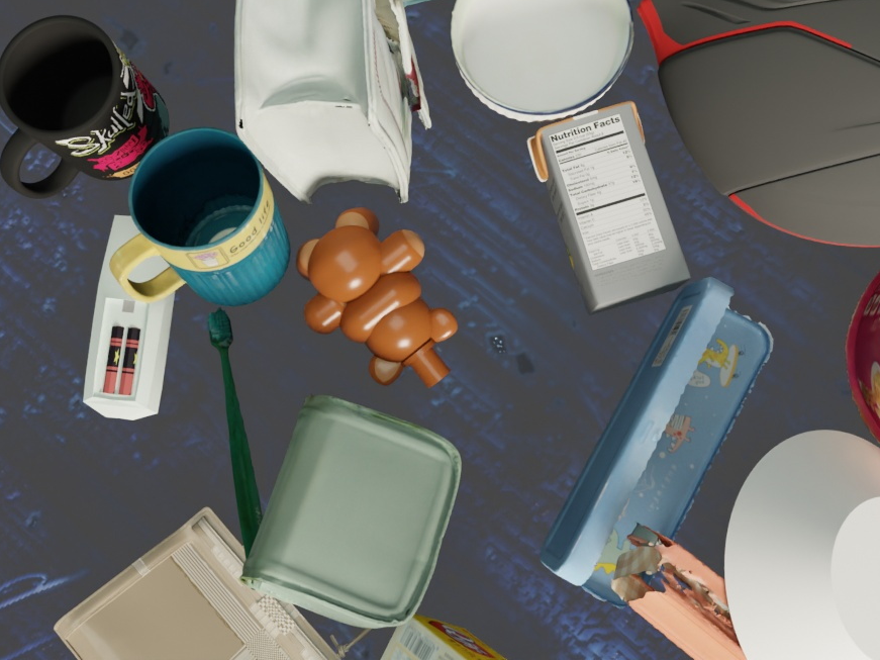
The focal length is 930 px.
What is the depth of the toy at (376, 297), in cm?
62.1
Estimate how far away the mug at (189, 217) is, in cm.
60.0
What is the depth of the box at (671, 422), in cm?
57.7
